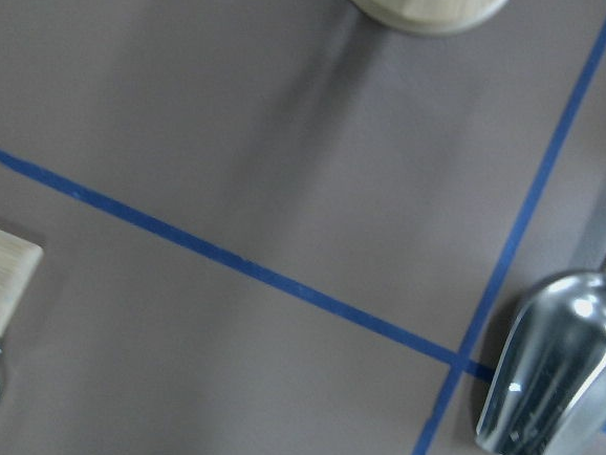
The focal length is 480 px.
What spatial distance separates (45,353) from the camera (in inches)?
12.43

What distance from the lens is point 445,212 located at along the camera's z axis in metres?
0.341

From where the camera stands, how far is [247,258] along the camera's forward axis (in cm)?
32.9

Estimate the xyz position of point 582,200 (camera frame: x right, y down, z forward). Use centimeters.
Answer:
(20.5, -2.0, 35.0)

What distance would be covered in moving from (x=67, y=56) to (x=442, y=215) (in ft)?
0.904

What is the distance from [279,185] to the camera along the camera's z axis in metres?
0.332

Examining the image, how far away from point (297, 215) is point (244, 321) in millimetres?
80

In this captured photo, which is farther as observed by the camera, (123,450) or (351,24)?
(351,24)

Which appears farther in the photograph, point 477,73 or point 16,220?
point 477,73

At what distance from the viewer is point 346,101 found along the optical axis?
338 mm

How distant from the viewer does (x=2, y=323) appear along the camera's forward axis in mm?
310

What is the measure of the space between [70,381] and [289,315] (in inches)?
5.80

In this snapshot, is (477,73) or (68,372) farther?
(477,73)

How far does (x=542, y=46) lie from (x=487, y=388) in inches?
9.90

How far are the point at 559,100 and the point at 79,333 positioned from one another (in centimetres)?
37.2

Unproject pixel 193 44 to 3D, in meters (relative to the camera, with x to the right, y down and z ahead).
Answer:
(-0.074, -0.124, 0.331)

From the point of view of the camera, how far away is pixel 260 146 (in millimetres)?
332

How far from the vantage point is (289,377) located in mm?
328

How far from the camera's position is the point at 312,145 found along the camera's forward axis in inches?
13.20

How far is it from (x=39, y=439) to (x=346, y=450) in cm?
20.0

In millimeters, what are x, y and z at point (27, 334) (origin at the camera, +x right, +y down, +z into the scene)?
(-177, 69, 315)
